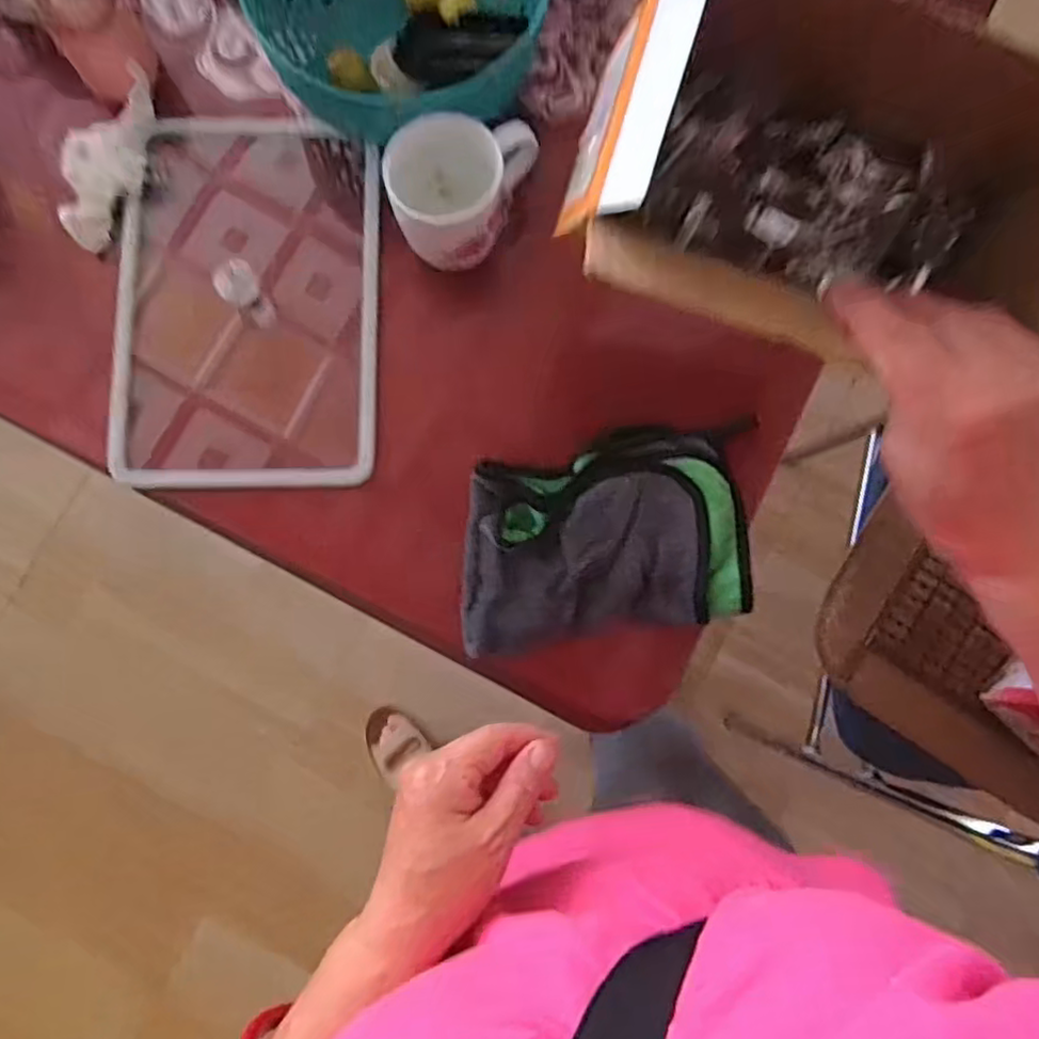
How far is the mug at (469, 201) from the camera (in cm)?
50.1
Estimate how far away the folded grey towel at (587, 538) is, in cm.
50.7
